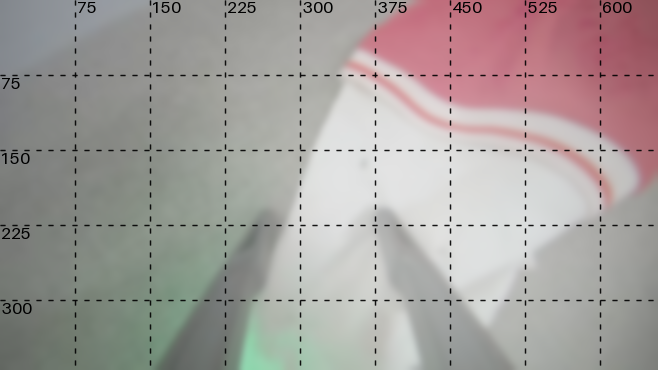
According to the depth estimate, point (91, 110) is 12.5 centimetres from the camera.
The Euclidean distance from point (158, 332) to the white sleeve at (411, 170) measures 13.1 centimetres.
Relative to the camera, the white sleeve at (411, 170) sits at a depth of 11.6 centimetres.
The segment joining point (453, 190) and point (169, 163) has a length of 13.3 centimetres.
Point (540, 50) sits 13.1 centimetres from the camera.
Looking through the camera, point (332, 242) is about 10.6 centimetres away.
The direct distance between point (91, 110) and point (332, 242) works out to 13.9 centimetres.
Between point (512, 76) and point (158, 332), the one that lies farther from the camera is point (512, 76).
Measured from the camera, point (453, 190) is 11.2 centimetres away.
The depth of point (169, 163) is 12.0 centimetres.
